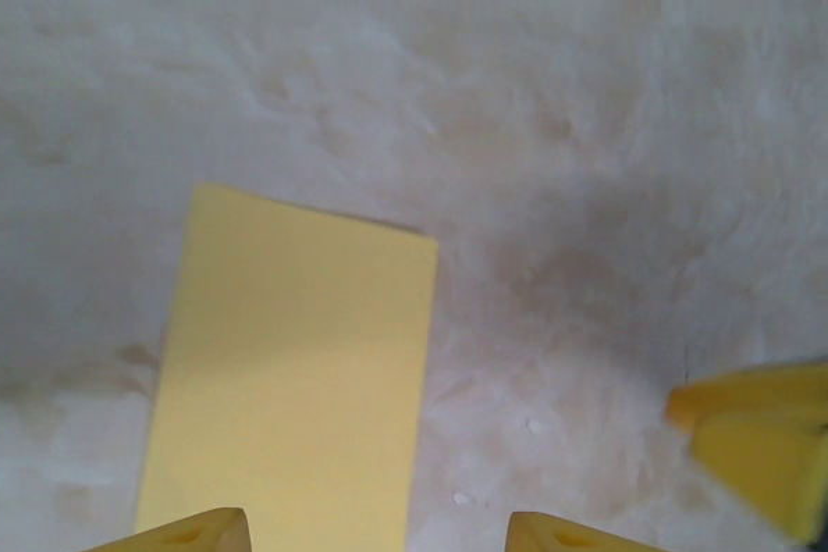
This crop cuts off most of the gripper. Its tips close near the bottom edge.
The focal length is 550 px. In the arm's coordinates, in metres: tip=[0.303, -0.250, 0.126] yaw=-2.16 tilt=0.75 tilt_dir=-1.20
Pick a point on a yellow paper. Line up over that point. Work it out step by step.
Yellow paper: pixel (288, 403)
Going straight down, the gripper lands at: (226, 472)
Gap right in the picture ≈ 0.022 m
Gap up in the picture ≈ 0.024 m
Picture right, in the arm's axes = (cos(yaw), sin(yaw)) = (cos(-2.16), sin(-2.16)) = (-0.556, -0.831)
Picture up, in the arm's axes = (-sin(yaw), cos(yaw)) = (0.831, -0.556)
Move = gap right × picture right + gap up × picture up = 0.022 × (-0.556, -0.831) + 0.024 × (0.831, -0.556) = (0.008, -0.032) m
Goal = tip + move = (0.303, -0.250) + (0.008, -0.032) = (0.311, -0.282) m
Distance to move = √(0.008² + (-0.032)²) = 0.033 m
Lined up before moving (within 0.02 m)? 0.033 ≥ 0.02, so no
